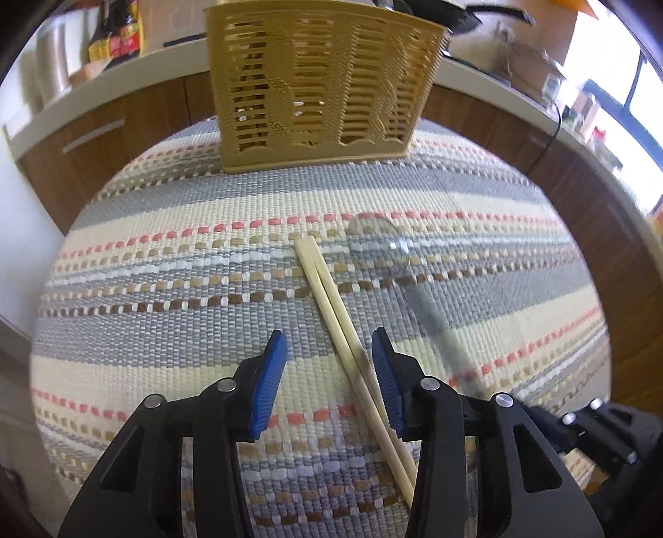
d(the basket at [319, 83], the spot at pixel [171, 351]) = 8 in
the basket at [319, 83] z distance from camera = 6 in
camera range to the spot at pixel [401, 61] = 5 in
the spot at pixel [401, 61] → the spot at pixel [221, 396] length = 9 in
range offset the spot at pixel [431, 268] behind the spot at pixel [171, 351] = 2 in
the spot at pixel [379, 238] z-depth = 7 in
